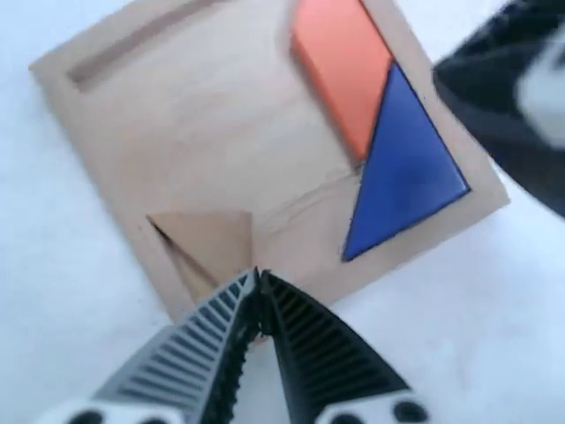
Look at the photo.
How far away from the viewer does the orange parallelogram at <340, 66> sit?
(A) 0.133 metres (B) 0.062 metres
A
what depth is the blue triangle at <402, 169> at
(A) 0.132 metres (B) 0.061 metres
A
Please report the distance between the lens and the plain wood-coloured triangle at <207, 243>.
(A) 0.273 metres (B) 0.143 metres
B
